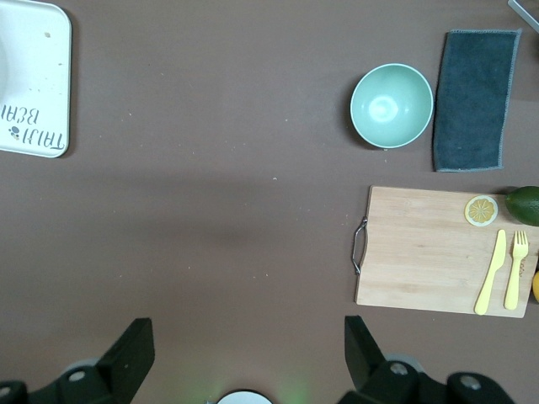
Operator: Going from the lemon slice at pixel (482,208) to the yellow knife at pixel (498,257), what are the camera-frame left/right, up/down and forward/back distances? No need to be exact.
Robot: Right by 0.04 meters, down by 0.09 meters, forward by 0.02 meters
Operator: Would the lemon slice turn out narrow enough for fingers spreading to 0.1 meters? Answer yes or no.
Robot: Yes
